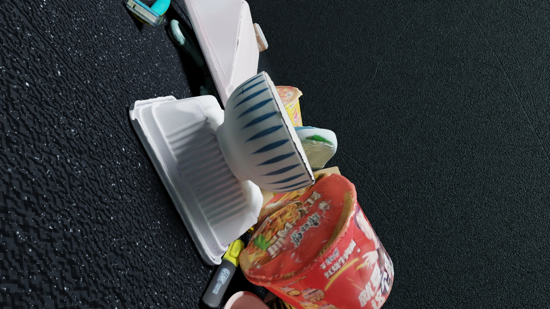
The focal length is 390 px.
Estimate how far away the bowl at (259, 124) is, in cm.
37.6
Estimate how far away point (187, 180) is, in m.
0.39
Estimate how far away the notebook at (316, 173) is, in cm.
65.3
